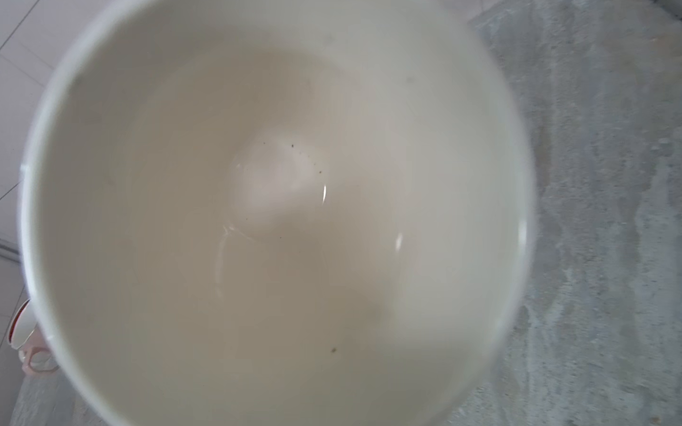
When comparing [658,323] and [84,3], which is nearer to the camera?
[658,323]

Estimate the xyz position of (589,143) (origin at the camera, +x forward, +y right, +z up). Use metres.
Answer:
(0.344, 0.220, 0.058)

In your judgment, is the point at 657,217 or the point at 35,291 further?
the point at 657,217

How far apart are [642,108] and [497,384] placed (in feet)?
0.861

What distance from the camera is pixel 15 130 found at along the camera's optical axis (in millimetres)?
450

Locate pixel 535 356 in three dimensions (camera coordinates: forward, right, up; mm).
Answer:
(282, 149, -107)

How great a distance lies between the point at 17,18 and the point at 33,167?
0.523 metres

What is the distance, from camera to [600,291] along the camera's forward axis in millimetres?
288

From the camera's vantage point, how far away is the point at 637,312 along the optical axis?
274 mm

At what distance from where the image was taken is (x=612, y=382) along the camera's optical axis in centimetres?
26.0

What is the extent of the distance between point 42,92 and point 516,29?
66.1 cm

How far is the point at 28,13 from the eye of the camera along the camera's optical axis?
0.350m

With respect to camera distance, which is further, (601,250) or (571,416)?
(601,250)

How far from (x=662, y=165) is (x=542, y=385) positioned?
195mm

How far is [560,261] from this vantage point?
307mm

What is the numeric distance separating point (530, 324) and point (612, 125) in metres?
0.189

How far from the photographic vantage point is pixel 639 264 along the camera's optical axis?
28.8 centimetres

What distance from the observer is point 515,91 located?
401 mm

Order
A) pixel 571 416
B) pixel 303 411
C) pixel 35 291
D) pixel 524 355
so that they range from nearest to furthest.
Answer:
pixel 35 291
pixel 303 411
pixel 571 416
pixel 524 355

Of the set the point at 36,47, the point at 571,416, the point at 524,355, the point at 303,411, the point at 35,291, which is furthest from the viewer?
the point at 36,47

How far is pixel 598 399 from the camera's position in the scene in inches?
10.18

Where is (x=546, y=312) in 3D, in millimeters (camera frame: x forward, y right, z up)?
(293, 162, -76)
